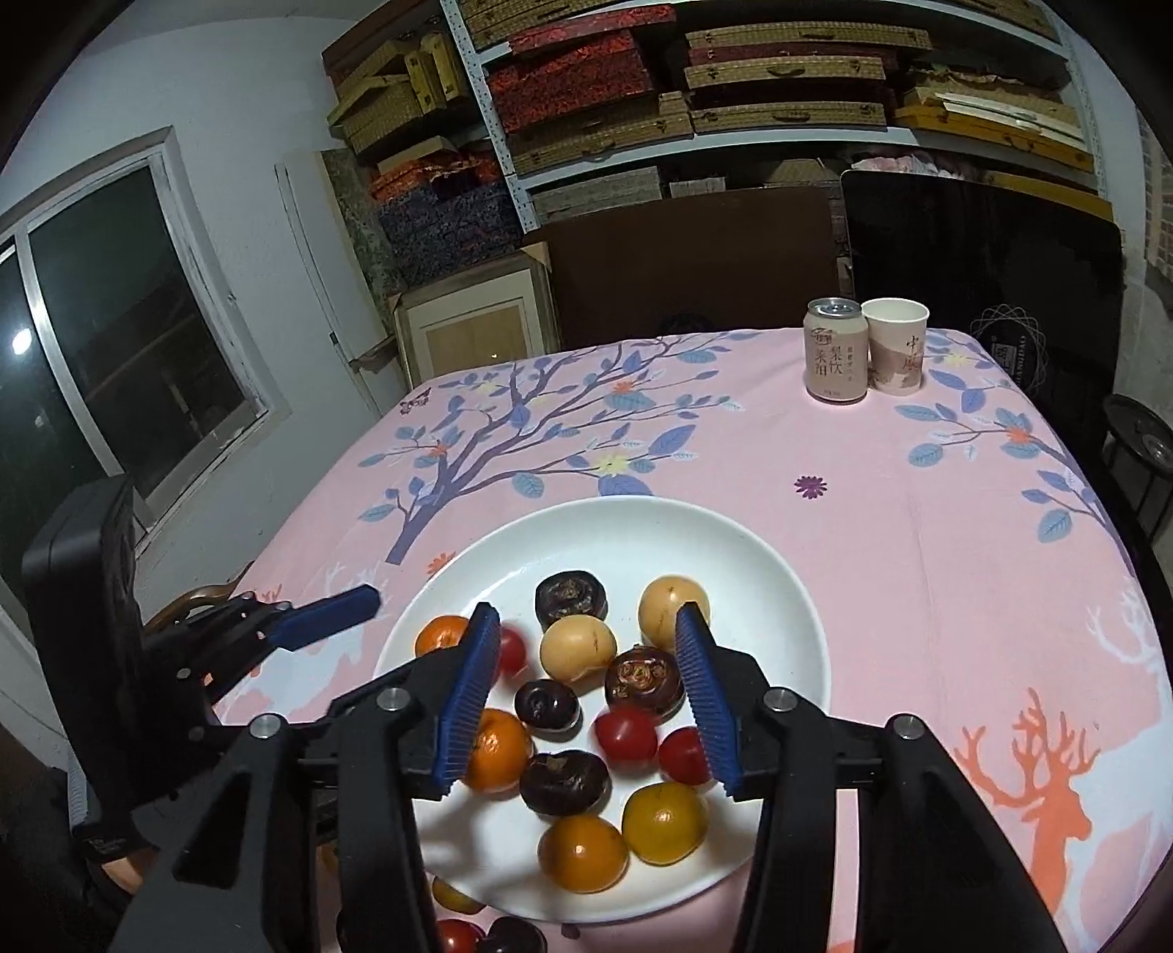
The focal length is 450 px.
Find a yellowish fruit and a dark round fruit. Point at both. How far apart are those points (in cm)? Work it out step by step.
Yellowish fruit: at (666, 819), depth ≈ 14.5 cm
Dark round fruit: at (568, 594), depth ≈ 26.6 cm
Difference in the image plane ≈ 8.3 cm
Depth difference = 26.6 - 14.5 = 12.1 cm
Distance = √(difference in the image plane² + depth difference²) = √(8.3² + 12.1²) = 14.7 cm
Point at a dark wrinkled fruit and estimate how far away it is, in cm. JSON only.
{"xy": [568, 782], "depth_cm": 17.1}
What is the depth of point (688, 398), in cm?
45.4
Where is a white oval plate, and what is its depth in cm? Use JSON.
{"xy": [478, 841], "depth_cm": 17.7}
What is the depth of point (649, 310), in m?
1.237
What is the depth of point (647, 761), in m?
0.177
